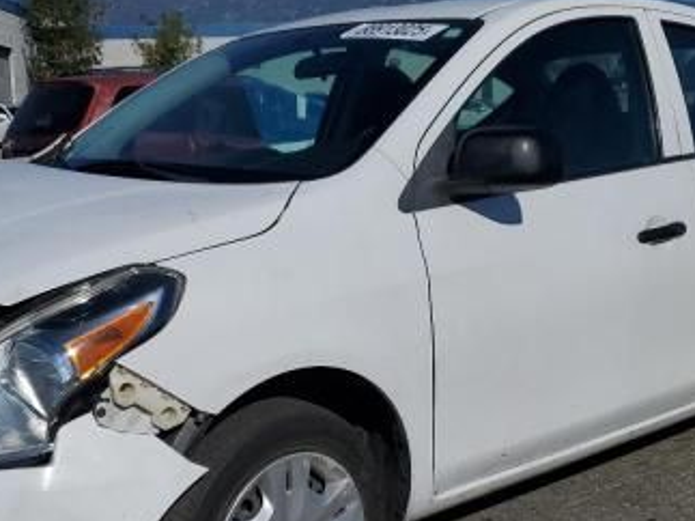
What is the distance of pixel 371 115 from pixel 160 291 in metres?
0.95

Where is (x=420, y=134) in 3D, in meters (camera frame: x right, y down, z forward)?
(0.19, -0.32, 2.94)

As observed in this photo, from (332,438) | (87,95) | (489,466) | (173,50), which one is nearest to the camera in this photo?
(332,438)

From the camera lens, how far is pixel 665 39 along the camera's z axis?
381 cm

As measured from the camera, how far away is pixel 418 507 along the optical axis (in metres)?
2.93

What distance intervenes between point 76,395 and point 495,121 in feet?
5.12

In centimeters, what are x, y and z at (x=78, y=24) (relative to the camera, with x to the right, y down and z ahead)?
(-1239, -1082, 5185)

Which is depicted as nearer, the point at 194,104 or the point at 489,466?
the point at 489,466

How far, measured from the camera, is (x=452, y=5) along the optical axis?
11.9 feet

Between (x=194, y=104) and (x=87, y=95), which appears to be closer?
(x=194, y=104)

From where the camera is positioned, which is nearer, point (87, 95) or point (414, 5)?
point (414, 5)

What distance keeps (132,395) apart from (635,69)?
2177 mm

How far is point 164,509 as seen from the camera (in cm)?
226

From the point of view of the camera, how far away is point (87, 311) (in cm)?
229

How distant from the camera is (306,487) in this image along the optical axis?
2590 mm

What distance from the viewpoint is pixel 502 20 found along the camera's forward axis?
3.35 meters

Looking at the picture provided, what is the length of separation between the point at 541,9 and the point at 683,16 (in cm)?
77

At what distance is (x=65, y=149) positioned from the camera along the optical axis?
3766mm

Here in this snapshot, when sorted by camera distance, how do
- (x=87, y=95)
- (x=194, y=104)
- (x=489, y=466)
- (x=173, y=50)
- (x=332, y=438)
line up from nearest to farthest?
(x=332, y=438)
(x=489, y=466)
(x=194, y=104)
(x=87, y=95)
(x=173, y=50)

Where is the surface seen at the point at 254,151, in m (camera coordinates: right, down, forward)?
(-0.26, -0.30, 3.17)

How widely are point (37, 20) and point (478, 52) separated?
5161cm

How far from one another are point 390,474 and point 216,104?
1.39m

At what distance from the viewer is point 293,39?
149 inches
